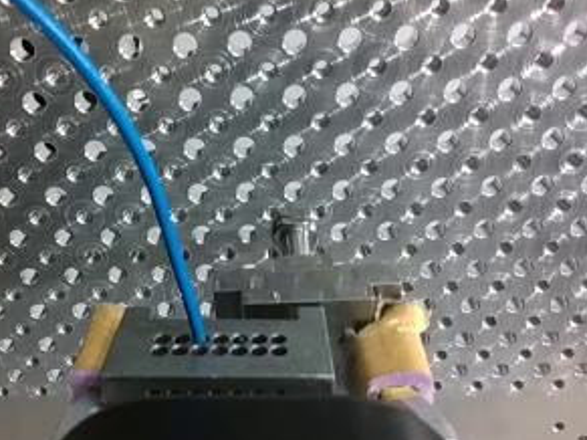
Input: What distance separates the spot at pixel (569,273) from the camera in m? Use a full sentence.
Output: The range from the camera to the spot at pixel (569,273) is 0.276 m.
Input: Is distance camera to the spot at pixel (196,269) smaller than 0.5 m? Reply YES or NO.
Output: YES
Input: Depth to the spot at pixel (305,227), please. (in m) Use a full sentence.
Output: The camera is separated from the spot at pixel (305,227) by 0.257 m.
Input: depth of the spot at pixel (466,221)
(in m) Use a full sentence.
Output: Seen from the camera, the spot at pixel (466,221) lies at a depth of 0.262 m.
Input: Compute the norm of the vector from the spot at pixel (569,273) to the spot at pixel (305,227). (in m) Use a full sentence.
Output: The actual distance between the spot at pixel (569,273) and the spot at pixel (305,227) is close to 0.118 m.
